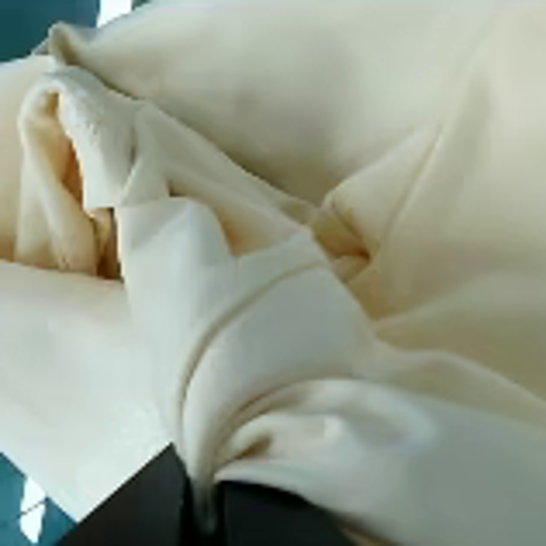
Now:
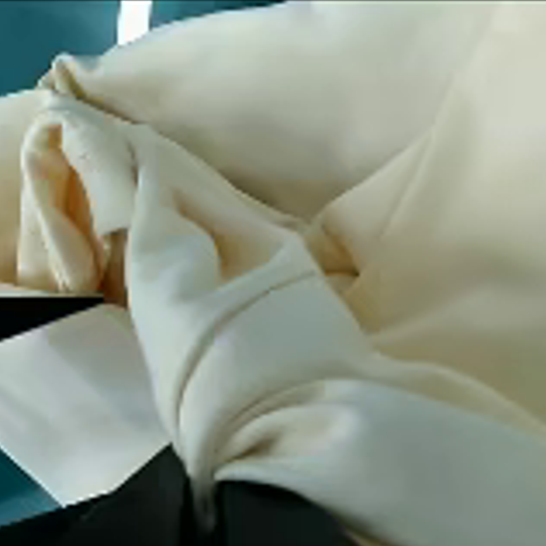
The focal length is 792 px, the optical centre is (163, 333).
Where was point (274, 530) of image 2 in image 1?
on the gripper
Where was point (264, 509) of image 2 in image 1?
on the gripper
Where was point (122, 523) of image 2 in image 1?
on the gripper
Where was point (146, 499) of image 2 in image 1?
on the gripper
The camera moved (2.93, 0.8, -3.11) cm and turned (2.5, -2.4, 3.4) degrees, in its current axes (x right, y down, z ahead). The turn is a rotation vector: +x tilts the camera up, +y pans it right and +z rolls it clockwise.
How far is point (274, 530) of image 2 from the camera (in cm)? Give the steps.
Same point in image 1: it moves with the camera, so can't triangulate
Estimated depth ≈ 11.8 cm
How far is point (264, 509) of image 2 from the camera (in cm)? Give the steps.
Same point in image 1: it moves with the camera, so can't triangulate
Estimated depth ≈ 12.6 cm
